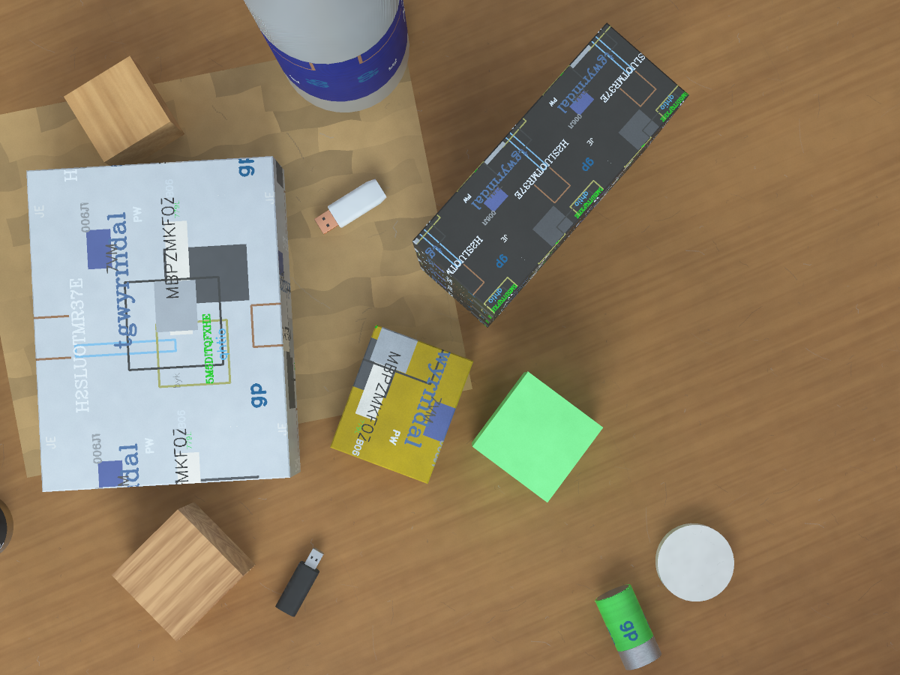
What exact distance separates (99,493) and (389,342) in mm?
223

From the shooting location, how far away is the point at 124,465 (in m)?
0.949

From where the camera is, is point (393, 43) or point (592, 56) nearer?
point (592, 56)

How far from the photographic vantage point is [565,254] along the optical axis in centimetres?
101.5

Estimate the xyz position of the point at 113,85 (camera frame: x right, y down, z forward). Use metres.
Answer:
(-0.217, -0.162, 0.970)

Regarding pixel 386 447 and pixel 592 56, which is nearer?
pixel 592 56

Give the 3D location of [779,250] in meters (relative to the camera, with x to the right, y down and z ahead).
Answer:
(0.222, -0.059, 1.014)

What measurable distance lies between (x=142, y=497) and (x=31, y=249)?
0.183 metres

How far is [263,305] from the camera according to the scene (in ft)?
3.120

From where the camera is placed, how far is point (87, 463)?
3.113 feet

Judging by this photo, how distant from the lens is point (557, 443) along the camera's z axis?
3.124 ft

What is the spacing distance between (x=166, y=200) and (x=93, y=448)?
0.536 ft

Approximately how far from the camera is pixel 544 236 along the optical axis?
81.4 centimetres

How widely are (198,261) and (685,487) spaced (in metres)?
0.356

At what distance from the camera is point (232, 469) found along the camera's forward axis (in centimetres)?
94.8

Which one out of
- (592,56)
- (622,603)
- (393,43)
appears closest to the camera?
(592,56)

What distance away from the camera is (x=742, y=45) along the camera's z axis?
101.9 cm
